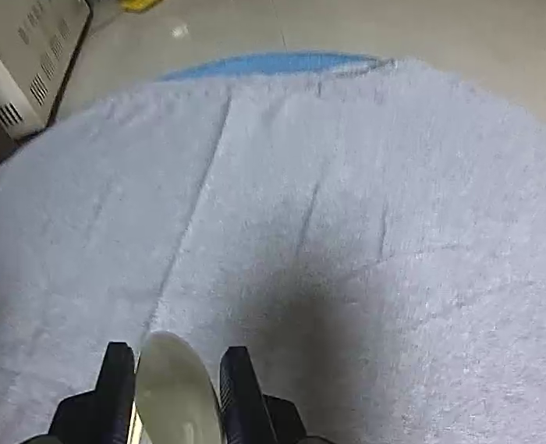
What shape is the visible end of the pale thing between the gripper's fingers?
A rounded, elongated oval

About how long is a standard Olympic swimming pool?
50 metres

Work out how far the point at (433, 170) is from the camera's viewpoint. Measure in centimetres.
Approx. 44.4 centimetres

Can you tell how far the point at (208, 335) is from the camera? Measure in centimetres.
Approx. 38.2 centimetres

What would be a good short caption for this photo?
Gripper above a wrinkled grey cloth

Which is closer to where the photo was taken from, the point at (62, 314) or the point at (267, 364)?
The point at (267, 364)

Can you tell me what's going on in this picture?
A black two-fingered gripper at the bottom has a pale, smooth object between its fingers, above a wrinkled grey cloth. The cloth covers most of the view, with a bit of blue showing at its far edge. Behind it are a light floor, part of a pale vented box or cabinet, and a bit of something yellow.

For this image, determine the depth of the point @ (179, 413). Measure in centimetres.
Approx. 11.1 centimetres

